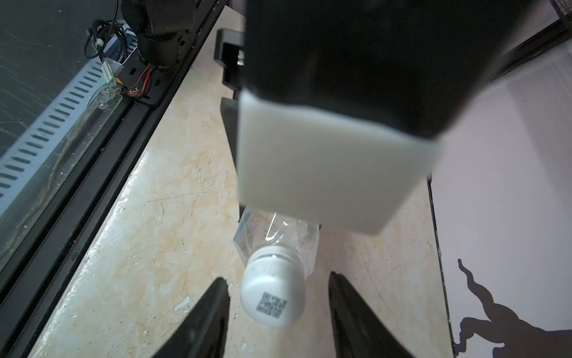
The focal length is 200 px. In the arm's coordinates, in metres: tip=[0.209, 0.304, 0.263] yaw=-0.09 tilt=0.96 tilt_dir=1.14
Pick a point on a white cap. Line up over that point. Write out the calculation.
White cap: pixel (273, 294)
Going straight down, the gripper lands at: (280, 286)
Gap right in the image ≈ -0.005 m
Gap up in the image ≈ -0.003 m
Image right, in the arm's axes = (cos(yaw), sin(yaw)) = (cos(-0.09), sin(-0.09)) = (0.996, -0.090)
Image up, in the arm's axes = (-sin(yaw), cos(yaw)) = (0.090, 0.996)
Move = gap right * image right + gap up * image up = -0.005 * (0.996, -0.090) + (-0.003) * (0.090, 0.996) = (-0.005, -0.003) m
Target = tip + move = (0.209, 0.304) + (-0.005, -0.003) = (0.204, 0.301) m
Length of the move = sqrt((-0.005)^2 + (-0.003)^2) = 0.006 m
Already lined up (within 0.02 m)? 0.006 < 0.02, so yes
